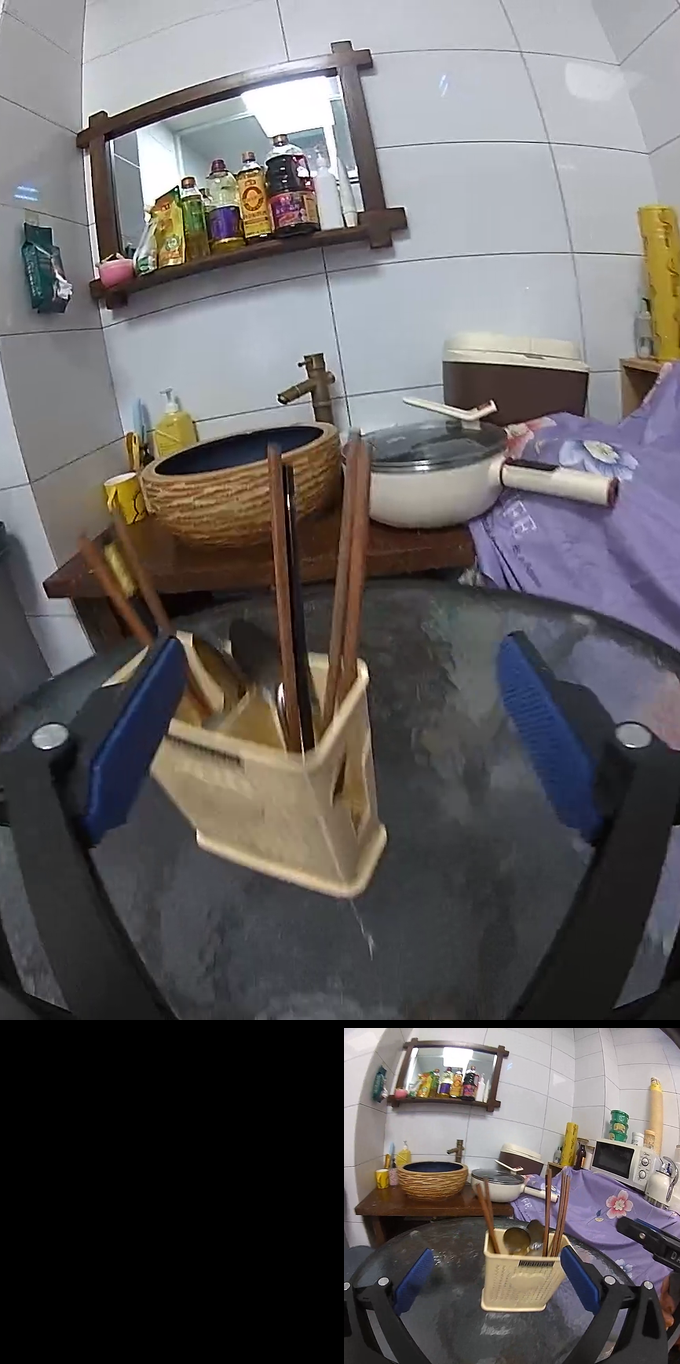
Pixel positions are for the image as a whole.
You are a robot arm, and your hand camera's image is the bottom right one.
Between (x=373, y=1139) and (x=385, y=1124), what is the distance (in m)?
0.204

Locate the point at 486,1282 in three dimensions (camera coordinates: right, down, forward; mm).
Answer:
(-38, 138, 223)

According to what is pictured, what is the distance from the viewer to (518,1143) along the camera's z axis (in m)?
1.174

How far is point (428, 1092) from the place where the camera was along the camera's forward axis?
718 millimetres

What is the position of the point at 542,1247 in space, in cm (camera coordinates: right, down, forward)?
(5.5, 9.1, 26.8)

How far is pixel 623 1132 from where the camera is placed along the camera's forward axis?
82.0cm

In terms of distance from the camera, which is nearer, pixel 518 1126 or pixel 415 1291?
pixel 415 1291

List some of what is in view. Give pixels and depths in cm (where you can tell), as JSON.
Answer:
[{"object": "round glass table", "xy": [451, 1244]}, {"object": "cream utensil holder", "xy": [519, 1280], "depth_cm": 22.1}]

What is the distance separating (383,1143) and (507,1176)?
87.1cm

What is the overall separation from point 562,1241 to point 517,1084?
3.885 feet

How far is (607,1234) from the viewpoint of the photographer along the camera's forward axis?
65.5 centimetres

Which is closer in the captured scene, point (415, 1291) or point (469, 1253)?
point (415, 1291)

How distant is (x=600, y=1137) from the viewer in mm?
1014

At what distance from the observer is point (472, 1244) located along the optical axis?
45.7 cm

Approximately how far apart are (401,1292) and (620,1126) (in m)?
1.227

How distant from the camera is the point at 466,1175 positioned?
784 millimetres

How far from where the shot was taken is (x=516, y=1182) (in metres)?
0.771

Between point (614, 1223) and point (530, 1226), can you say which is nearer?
point (530, 1226)
